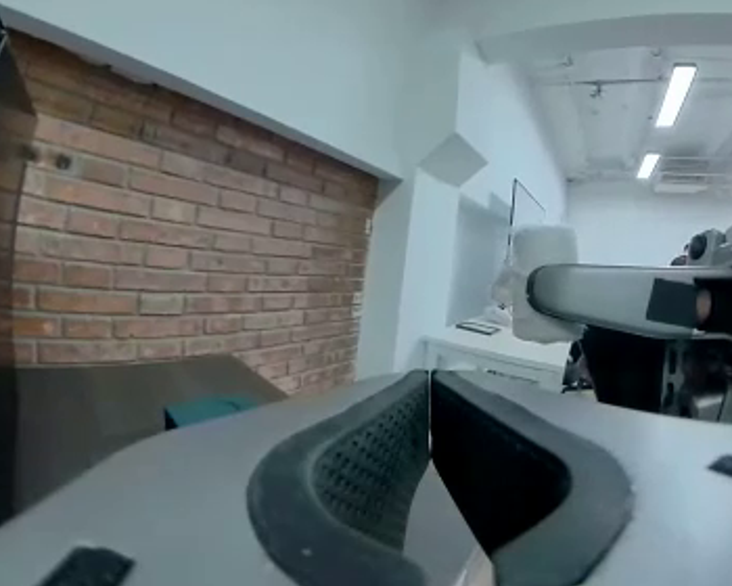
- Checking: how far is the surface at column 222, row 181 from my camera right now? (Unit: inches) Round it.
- about 33 in
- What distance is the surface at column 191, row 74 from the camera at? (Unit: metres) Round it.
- about 0.57 m
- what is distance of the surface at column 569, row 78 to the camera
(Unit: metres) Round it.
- about 2.29 m
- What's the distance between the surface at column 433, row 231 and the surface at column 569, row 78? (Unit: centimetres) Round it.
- about 271 cm
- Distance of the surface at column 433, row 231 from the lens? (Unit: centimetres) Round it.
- about 137 cm
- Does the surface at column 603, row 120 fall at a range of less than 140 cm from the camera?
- no
